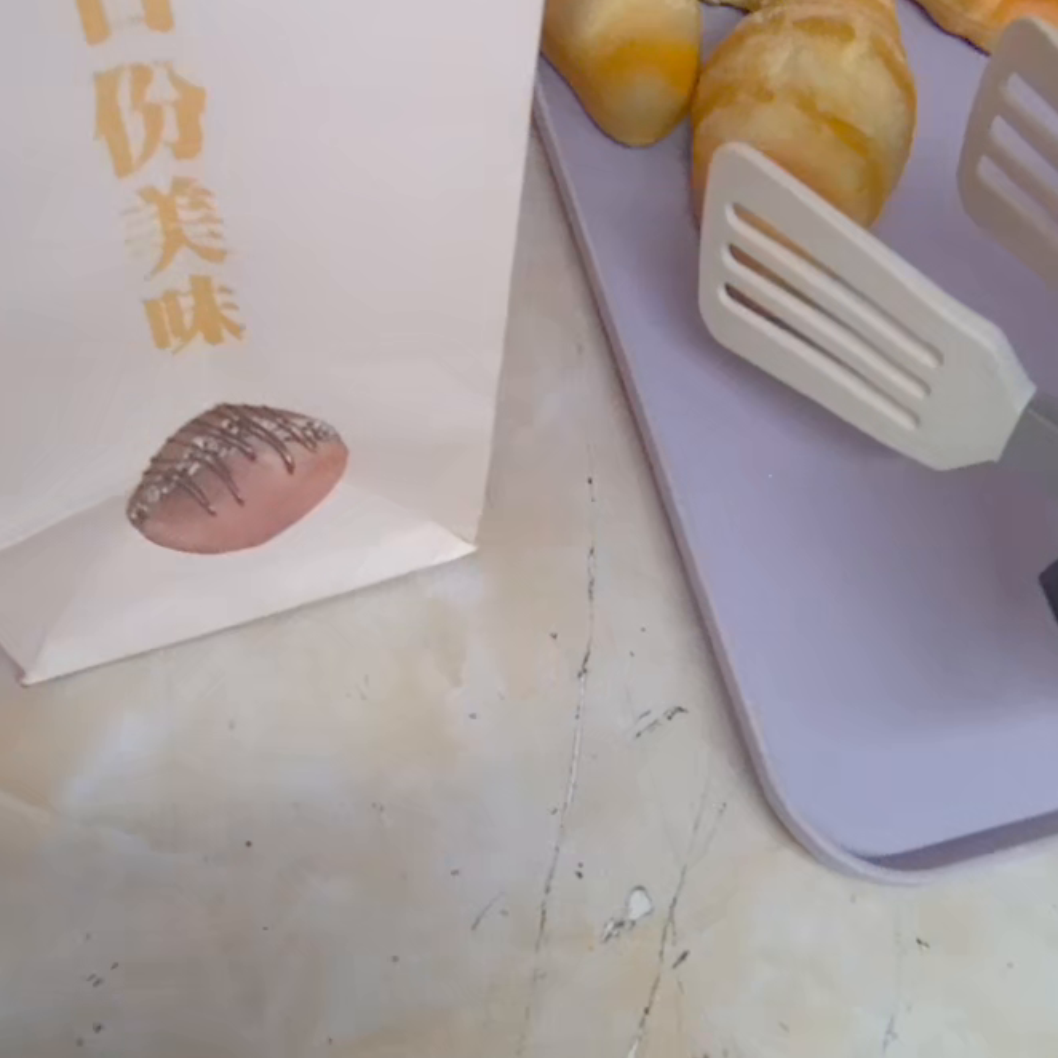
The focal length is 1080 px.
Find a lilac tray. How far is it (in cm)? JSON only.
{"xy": [942, 737], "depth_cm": 28.6}
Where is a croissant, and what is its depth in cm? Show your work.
Position in the image: (803, 91)
Endpoints: (698, 85), (915, 99)
Span in the image = √((915 − 698)² + (99 − 85)²) = 217 px
True span ≈ 6.5 cm
Depth = focal length × true span ÷ span in the image = 1080 × 6.5 ÷ 217 = 32.4 cm
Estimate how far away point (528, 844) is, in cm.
25.1
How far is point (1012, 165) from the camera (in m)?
0.290
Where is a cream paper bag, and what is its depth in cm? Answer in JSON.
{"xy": [47, 31], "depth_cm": 12.6}
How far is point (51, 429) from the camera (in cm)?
17.8
